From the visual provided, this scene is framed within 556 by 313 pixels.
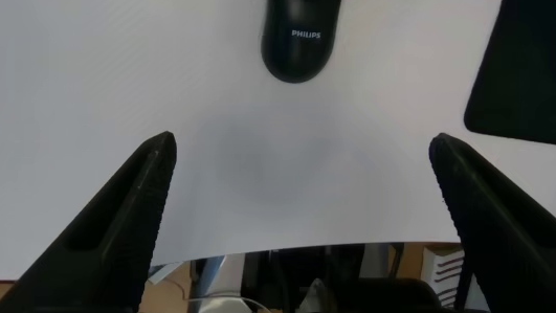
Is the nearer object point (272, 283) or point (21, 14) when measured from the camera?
point (21, 14)

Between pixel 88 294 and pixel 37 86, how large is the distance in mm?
249

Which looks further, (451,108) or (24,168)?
(451,108)

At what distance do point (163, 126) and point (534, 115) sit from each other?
0.343 m

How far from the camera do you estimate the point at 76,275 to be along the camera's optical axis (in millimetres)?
65

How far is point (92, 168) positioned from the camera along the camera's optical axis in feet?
0.900

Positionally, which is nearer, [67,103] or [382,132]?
[67,103]

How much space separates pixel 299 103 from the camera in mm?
284

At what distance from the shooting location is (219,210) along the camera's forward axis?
0.995 ft

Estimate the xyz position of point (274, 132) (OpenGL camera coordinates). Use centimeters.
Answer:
(-0.3, 2.1, -28.9)

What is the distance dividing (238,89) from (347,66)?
0.302 ft

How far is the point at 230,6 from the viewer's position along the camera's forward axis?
0.828 feet

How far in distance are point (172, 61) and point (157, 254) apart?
0.172 m

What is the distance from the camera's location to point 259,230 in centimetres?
31.6

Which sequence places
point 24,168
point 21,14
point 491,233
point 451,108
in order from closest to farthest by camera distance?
1. point 491,233
2. point 21,14
3. point 24,168
4. point 451,108

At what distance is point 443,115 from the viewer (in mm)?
309

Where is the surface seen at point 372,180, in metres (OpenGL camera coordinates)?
(0.089, -0.023, -0.319)

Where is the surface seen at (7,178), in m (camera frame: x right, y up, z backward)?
(-0.215, -0.018, -0.266)

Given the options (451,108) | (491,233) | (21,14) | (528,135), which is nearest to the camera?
(491,233)

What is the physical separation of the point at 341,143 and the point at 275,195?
75 mm

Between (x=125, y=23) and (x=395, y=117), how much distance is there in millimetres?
233

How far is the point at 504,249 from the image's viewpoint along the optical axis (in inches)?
3.14

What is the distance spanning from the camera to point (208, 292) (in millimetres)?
329
